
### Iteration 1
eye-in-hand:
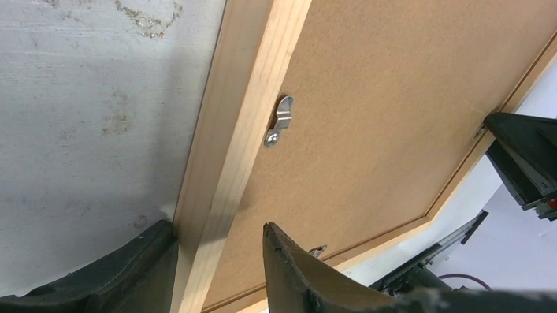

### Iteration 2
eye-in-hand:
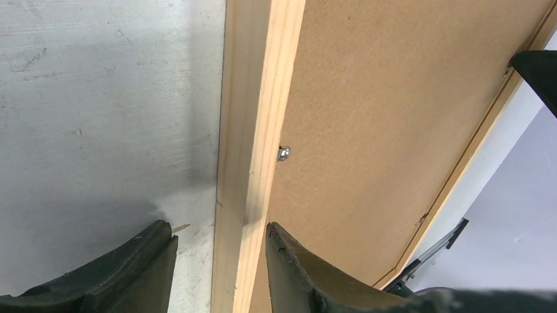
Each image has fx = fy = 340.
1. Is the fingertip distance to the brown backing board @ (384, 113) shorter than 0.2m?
yes
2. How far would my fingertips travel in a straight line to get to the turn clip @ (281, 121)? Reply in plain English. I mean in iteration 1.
The turn clip @ (281, 121) is 0.053m away.
